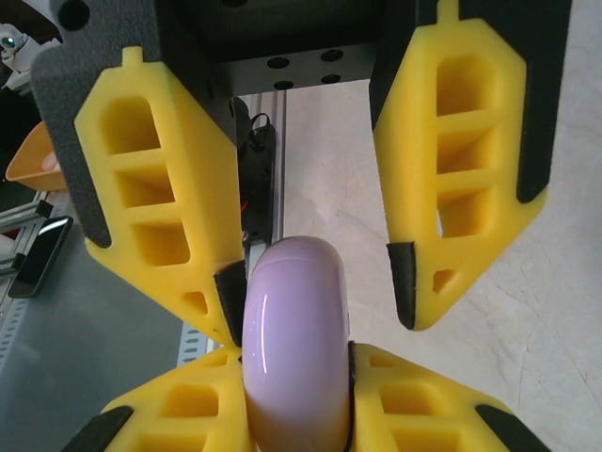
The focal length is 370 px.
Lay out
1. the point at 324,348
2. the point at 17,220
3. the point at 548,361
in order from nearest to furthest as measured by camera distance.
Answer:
1. the point at 324,348
2. the point at 548,361
3. the point at 17,220

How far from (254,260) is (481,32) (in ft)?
1.358

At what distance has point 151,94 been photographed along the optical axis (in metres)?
0.065

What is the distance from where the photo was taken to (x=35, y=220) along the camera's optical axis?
730 mm

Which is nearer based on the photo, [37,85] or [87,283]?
[37,85]

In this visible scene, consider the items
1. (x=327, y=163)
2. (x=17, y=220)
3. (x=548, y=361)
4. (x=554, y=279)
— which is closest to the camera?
(x=548, y=361)

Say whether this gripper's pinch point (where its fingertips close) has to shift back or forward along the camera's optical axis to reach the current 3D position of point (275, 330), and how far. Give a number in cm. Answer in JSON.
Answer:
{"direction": "back", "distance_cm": 2.7}

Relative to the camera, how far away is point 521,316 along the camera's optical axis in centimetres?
30.9

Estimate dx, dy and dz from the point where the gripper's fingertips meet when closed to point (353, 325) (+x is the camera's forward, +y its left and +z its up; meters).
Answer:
(0.274, -0.055, -0.062)

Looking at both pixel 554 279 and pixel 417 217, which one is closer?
pixel 417 217

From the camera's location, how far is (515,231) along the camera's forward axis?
7.2cm

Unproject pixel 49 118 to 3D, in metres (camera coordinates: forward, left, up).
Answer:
(0.067, 0.045, 0.020)

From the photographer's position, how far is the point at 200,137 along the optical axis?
0.259ft

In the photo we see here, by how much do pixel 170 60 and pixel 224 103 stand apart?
0.041 metres

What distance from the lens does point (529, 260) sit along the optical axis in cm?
32.8

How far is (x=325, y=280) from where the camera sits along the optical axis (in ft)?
0.234

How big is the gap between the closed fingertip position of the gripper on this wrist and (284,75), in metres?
0.081

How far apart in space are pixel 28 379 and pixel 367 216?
1.727 feet

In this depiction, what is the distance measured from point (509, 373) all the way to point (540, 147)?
0.292m

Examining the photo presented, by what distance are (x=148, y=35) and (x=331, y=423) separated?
7.4 centimetres

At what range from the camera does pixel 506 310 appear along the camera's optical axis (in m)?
0.317

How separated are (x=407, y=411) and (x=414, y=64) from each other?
0.209ft

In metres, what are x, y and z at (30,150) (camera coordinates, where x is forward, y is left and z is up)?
(0.761, 0.553, 0.160)

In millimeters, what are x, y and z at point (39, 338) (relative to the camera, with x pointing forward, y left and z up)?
(557, 392, -169)

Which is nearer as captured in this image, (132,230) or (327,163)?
(132,230)

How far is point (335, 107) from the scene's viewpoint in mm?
529

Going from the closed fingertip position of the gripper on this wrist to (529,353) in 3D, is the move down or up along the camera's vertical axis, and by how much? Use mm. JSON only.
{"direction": "down", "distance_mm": 67}
